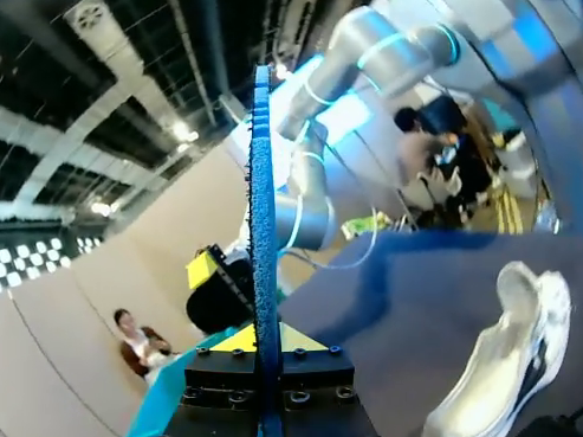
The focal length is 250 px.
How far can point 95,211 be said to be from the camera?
5.068 meters

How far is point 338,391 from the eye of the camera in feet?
0.203

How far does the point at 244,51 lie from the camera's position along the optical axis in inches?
185.90

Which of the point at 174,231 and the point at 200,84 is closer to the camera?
the point at 174,231

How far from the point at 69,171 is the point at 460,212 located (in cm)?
643.1

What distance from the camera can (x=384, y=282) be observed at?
64.3 centimetres

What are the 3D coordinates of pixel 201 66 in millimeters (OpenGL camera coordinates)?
(-1802, 3210, -4310)

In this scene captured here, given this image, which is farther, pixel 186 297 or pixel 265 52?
pixel 265 52

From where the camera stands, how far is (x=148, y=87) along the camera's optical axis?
12.113 feet

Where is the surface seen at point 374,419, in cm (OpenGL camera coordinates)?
(13.6, -30.4, -27.6)

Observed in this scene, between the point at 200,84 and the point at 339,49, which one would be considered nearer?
the point at 339,49

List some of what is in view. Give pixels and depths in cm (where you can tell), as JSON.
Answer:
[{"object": "insole", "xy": [261, 210], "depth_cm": 8.2}, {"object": "shoe", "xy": [503, 364]}]

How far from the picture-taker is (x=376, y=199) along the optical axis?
2.254 m

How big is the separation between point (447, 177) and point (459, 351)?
191.0 centimetres

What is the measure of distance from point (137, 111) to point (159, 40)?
5.431ft

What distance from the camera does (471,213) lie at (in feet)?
5.942

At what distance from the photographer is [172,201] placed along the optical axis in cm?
233.9

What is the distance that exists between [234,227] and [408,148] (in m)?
1.741
